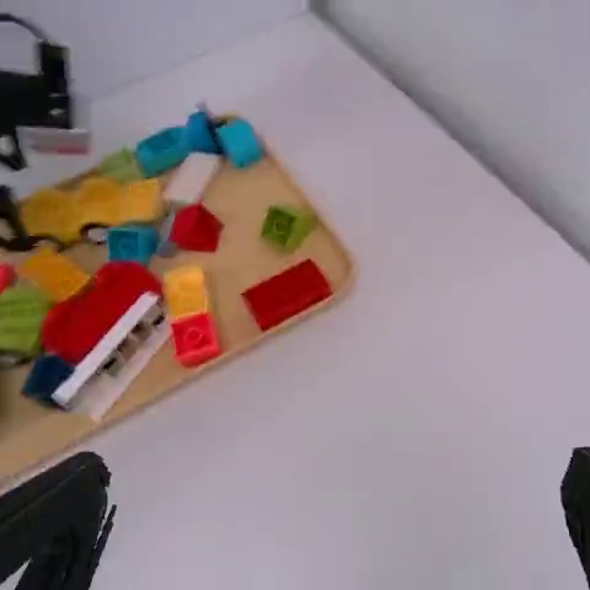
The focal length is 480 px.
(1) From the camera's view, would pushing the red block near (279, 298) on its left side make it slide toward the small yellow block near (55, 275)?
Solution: no
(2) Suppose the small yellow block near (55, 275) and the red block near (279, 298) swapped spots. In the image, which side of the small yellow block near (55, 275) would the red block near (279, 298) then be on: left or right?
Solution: left
